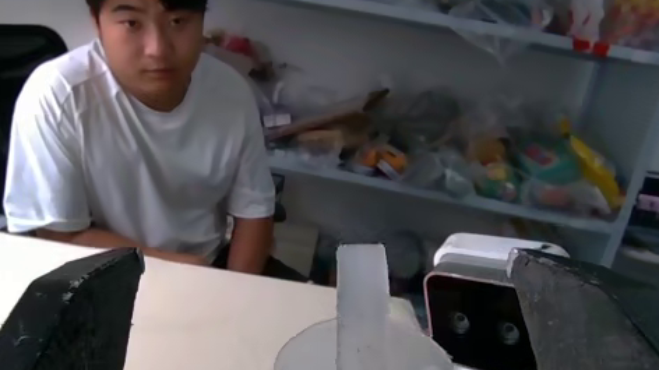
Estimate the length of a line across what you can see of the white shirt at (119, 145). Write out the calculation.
Actual size ≈ 46.5 cm
Endpoints: (11, 131), (267, 164)
Apparent size = sqrt((267 - 11)^2 + (164 - 131)^2) = 258 px
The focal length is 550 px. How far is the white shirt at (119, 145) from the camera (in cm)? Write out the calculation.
Depth = focal length * actual size / apparent size = 550 * 46.5 / 258 = 99.1 cm
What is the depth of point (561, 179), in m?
1.534
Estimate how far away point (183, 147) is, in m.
0.988
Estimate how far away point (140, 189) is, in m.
0.976
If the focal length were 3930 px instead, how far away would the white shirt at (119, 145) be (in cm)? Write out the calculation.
Depth = focal length * actual size / apparent size = 3930 * 46.5 / 258 = 708.3 cm
